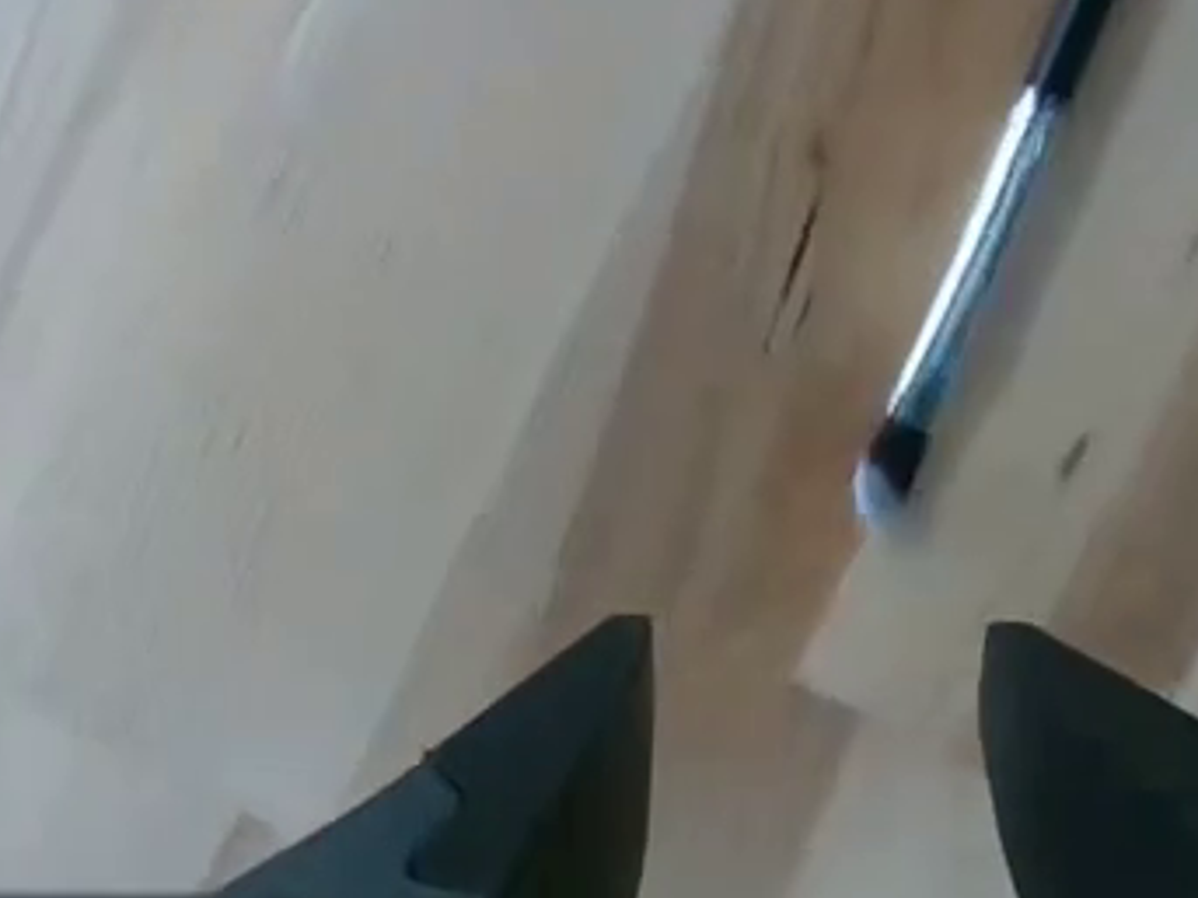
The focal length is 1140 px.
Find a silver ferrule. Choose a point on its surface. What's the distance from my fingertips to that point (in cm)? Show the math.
Where the fingertips would meet: pixel (839, 678), depth ~ 11.0 cm
Silver ferrule: pixel (923, 382), depth ~ 14.1 cm
Ahead = object depth - fingertip depth = 14.1 - 11.0 = 3.1 cm
Right of the fingertips ~ 1.3 cm
Down from the fingertips ~ -3.1 cm
Distance = sqrt(ahead**2 + right**2 + down**2) = sqrt(3.1**2 + 1.3**2 + (-3.1)**2) = 4.6 cm
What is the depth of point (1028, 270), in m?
0.14
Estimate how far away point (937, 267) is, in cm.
14.0
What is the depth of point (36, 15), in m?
0.14
